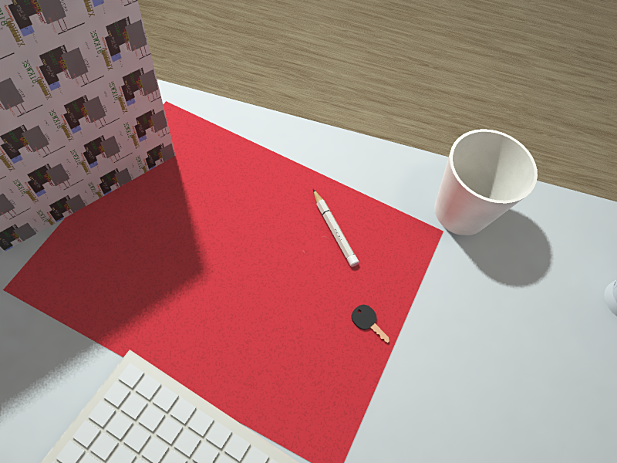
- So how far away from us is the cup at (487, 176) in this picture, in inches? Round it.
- It's 22 inches away.
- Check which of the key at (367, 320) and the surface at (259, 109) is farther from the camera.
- It would be the surface at (259, 109).
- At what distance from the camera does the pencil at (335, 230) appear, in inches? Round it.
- It's 22 inches away.
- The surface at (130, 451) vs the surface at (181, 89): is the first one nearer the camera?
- Yes
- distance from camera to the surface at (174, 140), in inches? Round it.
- About 24 inches.
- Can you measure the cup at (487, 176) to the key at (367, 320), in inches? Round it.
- They're about 8 inches apart.
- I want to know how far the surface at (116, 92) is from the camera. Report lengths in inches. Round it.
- It's roughly 18 inches from the lens.
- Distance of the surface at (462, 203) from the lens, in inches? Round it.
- 20 inches from the camera.
